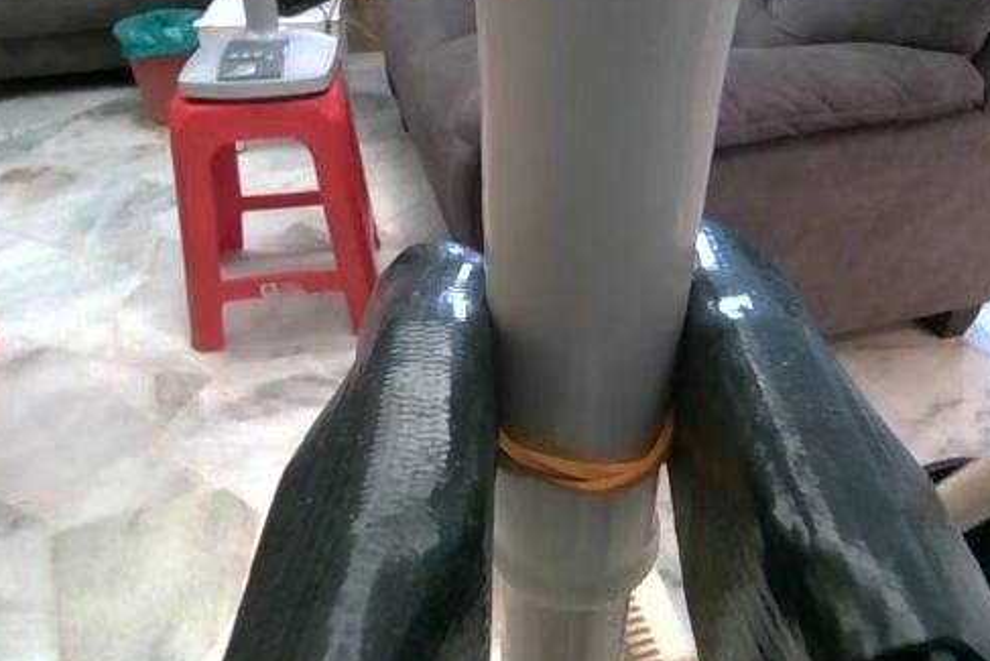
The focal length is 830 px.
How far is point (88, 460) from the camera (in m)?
1.15
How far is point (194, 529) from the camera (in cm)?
105.0
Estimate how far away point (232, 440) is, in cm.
118.3
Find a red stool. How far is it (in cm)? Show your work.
Location: (210, 200)
Endpoints: (182, 225), (367, 197)
Size in the image = sqrt((367 - 182)^2 + (225 - 197)^2) = 187 px
Actual size ≈ 28.1 cm
Depth = focal length * actual size / size in the image = 830 * 28.1 / 187 = 124.7 cm
